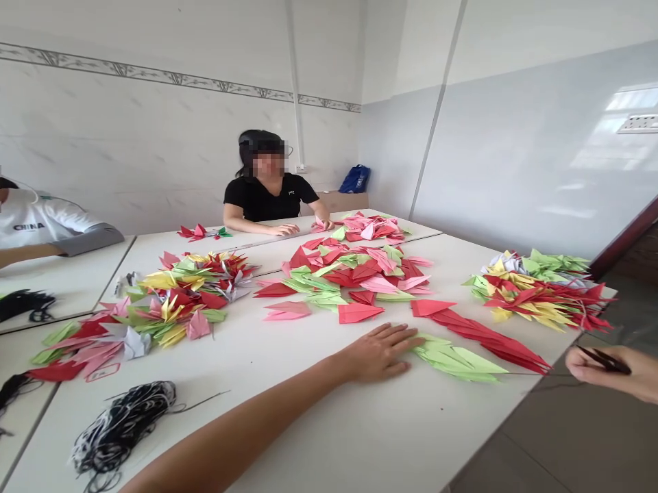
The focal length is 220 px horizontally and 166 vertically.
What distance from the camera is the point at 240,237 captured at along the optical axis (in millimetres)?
1000

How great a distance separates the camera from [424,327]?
0.451 meters

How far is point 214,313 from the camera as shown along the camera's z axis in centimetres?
50.1

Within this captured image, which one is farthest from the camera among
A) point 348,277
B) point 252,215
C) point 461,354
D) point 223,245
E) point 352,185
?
point 352,185

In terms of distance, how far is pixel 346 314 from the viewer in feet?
1.610

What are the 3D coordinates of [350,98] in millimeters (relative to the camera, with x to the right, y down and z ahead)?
(207, -1811, 1987)

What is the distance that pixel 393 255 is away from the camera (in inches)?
29.33

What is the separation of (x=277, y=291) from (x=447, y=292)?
46.6cm

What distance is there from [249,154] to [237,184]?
241 millimetres

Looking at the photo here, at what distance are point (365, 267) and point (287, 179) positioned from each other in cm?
91.2

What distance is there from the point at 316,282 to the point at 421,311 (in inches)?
11.01

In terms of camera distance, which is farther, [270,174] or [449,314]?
[270,174]

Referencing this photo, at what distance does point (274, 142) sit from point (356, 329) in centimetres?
110.3

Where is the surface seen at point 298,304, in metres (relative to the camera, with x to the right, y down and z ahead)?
(-0.072, 0.188, 0.539)

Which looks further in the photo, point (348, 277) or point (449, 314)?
point (348, 277)

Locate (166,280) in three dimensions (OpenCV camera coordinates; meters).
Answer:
(-0.379, 0.107, 0.556)

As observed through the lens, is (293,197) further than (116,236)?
Yes

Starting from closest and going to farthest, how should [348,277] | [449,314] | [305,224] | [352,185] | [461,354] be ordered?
1. [461,354]
2. [449,314]
3. [348,277]
4. [305,224]
5. [352,185]

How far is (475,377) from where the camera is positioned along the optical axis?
33.6 cm

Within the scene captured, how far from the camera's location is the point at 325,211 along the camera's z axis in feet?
4.202

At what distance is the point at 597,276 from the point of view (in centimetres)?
100.5

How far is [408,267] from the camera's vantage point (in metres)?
0.646

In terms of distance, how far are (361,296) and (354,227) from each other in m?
0.583
